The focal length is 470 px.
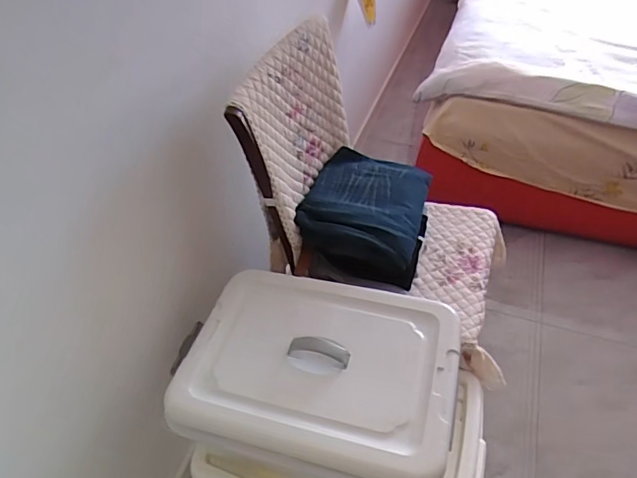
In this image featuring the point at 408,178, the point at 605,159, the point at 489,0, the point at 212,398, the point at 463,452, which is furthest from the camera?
the point at 489,0

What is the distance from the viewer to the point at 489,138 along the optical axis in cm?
147.7

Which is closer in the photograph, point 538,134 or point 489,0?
point 538,134

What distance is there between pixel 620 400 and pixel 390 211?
87.0 centimetres

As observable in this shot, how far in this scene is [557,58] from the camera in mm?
1513

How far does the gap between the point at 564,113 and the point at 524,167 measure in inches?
7.25

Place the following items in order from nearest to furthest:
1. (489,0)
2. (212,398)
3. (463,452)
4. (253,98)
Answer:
(212,398) → (253,98) → (463,452) → (489,0)

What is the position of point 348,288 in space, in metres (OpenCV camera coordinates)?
(0.056, 0.091, 0.866)

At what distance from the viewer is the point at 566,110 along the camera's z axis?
4.537 ft

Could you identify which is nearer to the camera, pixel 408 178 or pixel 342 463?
pixel 342 463

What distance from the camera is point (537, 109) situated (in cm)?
138.9

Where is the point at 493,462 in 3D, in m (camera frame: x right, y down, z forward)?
(0.430, 0.549, 1.159)

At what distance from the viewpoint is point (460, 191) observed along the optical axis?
5.184 feet

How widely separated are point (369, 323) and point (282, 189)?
0.939 ft

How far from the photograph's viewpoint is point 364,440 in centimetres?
66.2

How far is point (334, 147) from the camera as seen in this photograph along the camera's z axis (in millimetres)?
1109

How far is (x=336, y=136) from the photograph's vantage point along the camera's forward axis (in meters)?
1.105

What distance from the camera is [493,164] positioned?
1.505 meters

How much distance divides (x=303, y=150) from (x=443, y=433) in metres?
0.603

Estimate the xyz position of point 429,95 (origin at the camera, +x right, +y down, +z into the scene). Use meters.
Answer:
(0.371, -0.480, 1.601)

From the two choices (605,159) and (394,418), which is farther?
(605,159)

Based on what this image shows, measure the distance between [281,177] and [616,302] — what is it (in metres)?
1.227

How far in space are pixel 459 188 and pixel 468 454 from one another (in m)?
0.920
